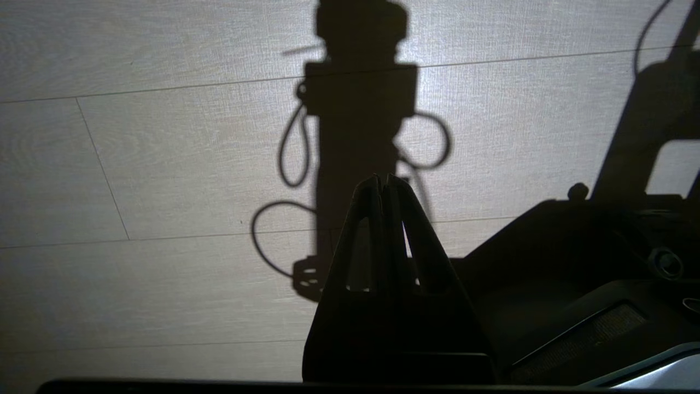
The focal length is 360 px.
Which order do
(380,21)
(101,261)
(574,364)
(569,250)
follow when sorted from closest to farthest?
1. (574,364)
2. (380,21)
3. (569,250)
4. (101,261)

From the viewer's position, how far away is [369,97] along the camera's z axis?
41.5cm

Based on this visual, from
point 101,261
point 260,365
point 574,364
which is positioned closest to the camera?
point 574,364

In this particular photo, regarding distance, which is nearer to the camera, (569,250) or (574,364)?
(574,364)

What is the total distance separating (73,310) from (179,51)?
1.489 ft

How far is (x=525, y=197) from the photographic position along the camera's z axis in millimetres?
458

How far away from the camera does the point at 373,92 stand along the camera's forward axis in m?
0.413

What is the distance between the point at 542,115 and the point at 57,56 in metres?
0.567

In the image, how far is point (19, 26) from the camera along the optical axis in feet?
1.304

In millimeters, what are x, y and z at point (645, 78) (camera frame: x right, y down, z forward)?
(333, -136, 399)

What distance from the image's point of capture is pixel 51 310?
0.564 metres

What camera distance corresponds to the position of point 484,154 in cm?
43.8

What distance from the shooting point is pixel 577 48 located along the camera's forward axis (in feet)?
1.276

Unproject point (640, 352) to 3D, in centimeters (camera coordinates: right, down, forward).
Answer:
(20.7, 11.0, 25.2)

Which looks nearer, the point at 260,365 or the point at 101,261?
the point at 101,261

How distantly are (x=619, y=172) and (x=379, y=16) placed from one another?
1.152 ft

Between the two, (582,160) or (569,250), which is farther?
(569,250)

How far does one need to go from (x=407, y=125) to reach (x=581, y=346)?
27.8 centimetres

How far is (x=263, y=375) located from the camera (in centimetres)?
60.2

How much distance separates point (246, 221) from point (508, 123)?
355 mm

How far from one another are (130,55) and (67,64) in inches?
3.06

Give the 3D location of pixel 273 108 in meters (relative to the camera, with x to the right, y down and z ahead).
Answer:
(-0.091, -0.108, 0.423)

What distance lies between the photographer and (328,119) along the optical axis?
0.426 meters
